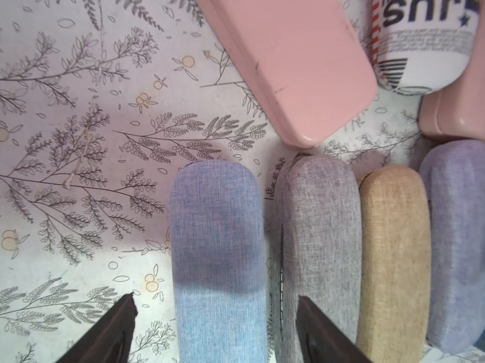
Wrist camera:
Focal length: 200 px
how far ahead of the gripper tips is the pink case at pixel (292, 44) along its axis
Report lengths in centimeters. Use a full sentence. The fingertips would draw level with the pink case at pixel (292, 44) after a forward move of 8.9 cm.
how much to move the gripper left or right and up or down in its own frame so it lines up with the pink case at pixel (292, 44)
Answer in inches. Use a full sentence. In the gripper frame, pointing the fingers straight at the pink case at pixel (292, 44) calls for a shift of 1.7 in right and 4.1 in up.
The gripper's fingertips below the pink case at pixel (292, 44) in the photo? Yes.
